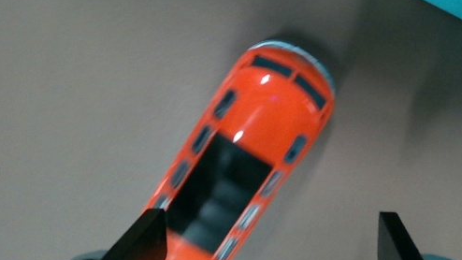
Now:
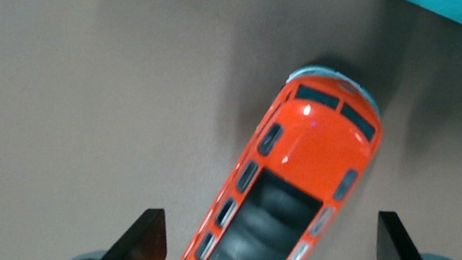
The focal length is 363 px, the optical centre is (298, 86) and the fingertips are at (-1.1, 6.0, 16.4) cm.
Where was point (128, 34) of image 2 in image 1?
out of view
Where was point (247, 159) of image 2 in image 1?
[202, 124]
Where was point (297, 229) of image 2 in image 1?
[249, 191]
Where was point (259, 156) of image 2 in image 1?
[214, 121]
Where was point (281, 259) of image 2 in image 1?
[232, 219]
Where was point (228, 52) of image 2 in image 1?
[197, 17]
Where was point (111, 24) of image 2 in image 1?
out of view
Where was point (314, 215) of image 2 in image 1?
[265, 178]
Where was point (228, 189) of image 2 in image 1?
[183, 152]
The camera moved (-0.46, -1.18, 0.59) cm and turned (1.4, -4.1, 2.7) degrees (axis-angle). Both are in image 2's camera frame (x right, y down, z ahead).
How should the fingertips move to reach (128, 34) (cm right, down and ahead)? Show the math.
Same point in image 1: out of view, so can't triangulate
Estimated depth ≈ 19.5 cm
Right of the camera = (x - centre x) × depth / focal length = (128 - 298) × 19.5 / 363 = -9.1 cm
Down from the camera = (y - centre y) × depth / focal length = (34 - 86) × 19.5 / 363 = -2.8 cm
From the fingertips = (right, down, depth) - fingertips = (-9.1, -2.8, 19.5) - (-1.1, 6.0, 16.4) = (-8.0, -8.8, 3.1) cm
Between the fingers? no
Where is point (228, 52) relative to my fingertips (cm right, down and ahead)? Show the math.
Same point in image 1: (197, 17)
Lens distortion: small
Corrected for the turn = (197, 17) rotated by (-1.4, 4.1, -2.7) degrees = (222, 31)
Parallax in y = 31 - 52 = -21 px
Pixels from centre = 31 - 86 = -55 px
Depth = (focal length × move down - pixels from centre × move ahead) / parallax = (363 × (-1.18) - (-55) × 0.59) / (-21) = (-428.34 - (-32.45)) / (-21) = -395.89 / (-21) = 18.9 cm
Right of the camera = (x - centre x) × depth / focal length = (228 - 298) × 18.9 / 363 = -3.6 cm
Down from the camera = (y - centre y) × depth / focal length = (52 - 86) × 18.9 / 363 = -1.8 cm
From the fingertips = (right, down, depth) - fingertips = (-3.6, -1.8, 18.9) - (-1.1, 6.0, 16.4) = (-2.5, -7.8, 2.5) cm
Between the fingers? no
